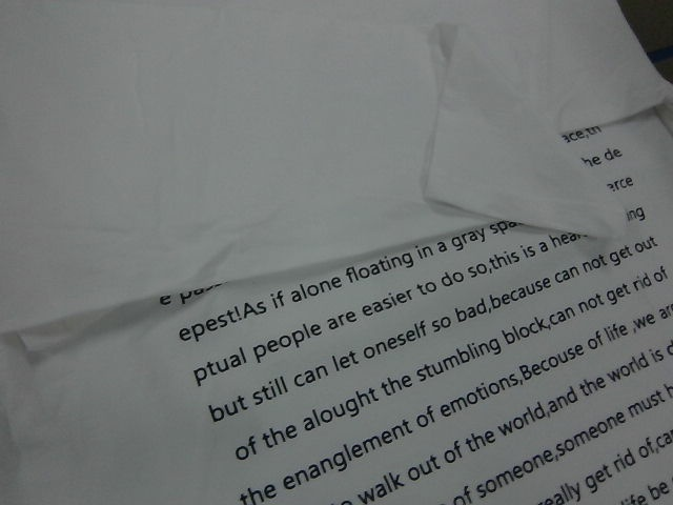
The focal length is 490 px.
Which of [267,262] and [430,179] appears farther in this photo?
[430,179]

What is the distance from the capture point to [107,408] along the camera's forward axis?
0.241 m

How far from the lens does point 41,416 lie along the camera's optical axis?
23.7 centimetres

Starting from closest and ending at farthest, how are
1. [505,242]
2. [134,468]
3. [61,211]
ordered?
[134,468]
[61,211]
[505,242]

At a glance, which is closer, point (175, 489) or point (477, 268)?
point (175, 489)

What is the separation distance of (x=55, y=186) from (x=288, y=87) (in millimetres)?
147

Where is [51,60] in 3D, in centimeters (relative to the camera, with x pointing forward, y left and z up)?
(28.6, 16.8, 11.4)

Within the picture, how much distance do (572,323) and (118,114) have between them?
294mm

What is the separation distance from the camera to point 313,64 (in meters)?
0.315

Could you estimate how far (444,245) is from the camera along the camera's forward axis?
29.1 cm

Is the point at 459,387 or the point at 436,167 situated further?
the point at 436,167

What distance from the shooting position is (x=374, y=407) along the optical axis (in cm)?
26.0

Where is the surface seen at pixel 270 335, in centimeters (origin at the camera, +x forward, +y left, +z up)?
(26.2, 3.6, -4.3)

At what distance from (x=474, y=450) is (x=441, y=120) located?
20.0 cm

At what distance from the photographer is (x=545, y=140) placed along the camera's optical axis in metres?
0.319

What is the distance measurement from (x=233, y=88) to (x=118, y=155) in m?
0.079

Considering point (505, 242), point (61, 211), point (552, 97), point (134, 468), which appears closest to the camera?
point (134, 468)

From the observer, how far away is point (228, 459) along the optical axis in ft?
0.797

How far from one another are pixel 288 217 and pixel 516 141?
0.523 ft

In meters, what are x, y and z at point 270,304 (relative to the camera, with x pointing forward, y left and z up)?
(0.267, 0.036, -0.027)

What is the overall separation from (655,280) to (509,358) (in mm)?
116

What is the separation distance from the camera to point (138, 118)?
0.938 ft

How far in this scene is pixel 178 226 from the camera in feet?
0.888
